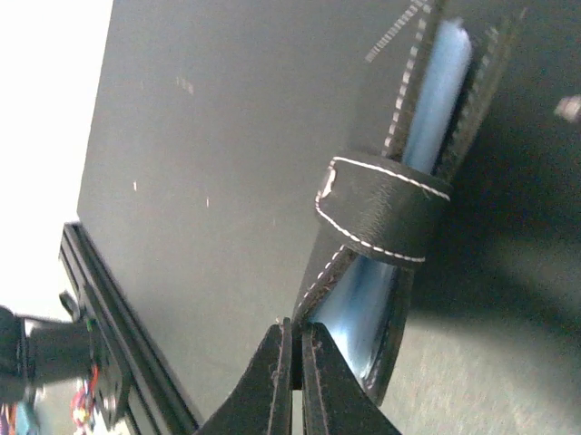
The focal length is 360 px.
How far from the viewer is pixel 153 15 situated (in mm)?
380

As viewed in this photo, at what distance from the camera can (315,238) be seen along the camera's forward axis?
6.91 inches

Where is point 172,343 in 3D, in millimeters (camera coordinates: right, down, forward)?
(-91, 99, 282)

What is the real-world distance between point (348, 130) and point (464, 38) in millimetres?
58

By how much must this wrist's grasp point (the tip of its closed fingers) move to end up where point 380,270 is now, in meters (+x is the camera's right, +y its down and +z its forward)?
(0.024, -0.019, 0.004)

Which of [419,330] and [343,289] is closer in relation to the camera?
[343,289]

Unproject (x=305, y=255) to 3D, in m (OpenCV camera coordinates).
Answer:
(0.009, 0.018, 0.180)

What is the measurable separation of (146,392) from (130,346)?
52mm

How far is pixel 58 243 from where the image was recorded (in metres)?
0.64

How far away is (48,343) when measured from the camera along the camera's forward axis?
0.35 m

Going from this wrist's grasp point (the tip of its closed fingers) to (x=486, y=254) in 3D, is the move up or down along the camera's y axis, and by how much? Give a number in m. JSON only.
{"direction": "up", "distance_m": 0.021}

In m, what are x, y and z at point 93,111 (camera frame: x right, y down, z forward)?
(-0.299, -0.166, 0.546)

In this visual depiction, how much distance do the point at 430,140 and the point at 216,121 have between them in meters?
0.18

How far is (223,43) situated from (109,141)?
0.28 m

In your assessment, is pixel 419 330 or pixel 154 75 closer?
pixel 419 330

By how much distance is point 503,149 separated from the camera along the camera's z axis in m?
0.12

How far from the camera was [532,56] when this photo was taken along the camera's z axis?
0.11 metres

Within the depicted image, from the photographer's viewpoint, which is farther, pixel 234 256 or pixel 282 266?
pixel 234 256

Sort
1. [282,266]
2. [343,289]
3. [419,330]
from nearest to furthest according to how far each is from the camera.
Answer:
[343,289] < [419,330] < [282,266]

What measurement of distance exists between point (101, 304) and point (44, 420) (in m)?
0.37

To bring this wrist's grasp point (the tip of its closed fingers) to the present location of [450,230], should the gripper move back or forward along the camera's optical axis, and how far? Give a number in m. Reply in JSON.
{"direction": "forward", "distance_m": 0.031}

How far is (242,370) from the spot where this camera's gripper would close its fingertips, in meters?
0.13

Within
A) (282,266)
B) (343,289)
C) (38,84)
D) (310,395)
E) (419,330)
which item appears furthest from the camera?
(38,84)

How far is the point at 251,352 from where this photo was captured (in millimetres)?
206

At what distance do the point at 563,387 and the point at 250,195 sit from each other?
0.17 m

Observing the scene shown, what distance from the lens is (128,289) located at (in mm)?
366

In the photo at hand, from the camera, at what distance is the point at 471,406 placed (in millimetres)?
117
